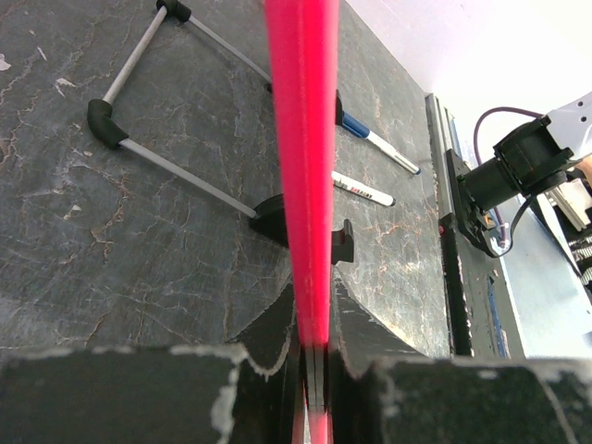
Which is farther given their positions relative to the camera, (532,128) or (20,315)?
(532,128)

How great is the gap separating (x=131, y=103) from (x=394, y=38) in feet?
2.085

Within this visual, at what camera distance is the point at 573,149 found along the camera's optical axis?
446mm

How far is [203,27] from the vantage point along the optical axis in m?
0.311

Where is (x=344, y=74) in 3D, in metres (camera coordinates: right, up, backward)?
(0.060, 0.181, -0.488)

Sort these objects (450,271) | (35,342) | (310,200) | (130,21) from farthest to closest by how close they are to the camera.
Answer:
(450,271) → (130,21) → (35,342) → (310,200)

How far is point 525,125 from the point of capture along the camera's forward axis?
1.577 feet

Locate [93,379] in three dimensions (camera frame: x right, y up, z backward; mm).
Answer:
(-16, -12, -32)

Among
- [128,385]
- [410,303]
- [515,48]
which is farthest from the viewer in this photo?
[515,48]

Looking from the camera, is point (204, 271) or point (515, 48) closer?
point (204, 271)

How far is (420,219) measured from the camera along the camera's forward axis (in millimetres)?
431

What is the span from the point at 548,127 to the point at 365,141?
23.1cm

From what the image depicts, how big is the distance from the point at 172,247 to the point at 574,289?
94.1 centimetres

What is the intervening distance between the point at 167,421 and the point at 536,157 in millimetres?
552

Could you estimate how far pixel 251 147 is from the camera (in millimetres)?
283

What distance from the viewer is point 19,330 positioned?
0.142m

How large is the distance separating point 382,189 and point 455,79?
0.499 meters

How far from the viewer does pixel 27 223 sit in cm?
16.0

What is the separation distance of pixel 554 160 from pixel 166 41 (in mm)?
442

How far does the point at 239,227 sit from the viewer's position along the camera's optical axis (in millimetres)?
238

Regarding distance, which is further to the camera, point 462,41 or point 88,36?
point 462,41

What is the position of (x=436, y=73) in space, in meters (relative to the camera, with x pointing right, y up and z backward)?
(0.275, 0.290, -0.766)

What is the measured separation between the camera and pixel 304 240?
0.062 m
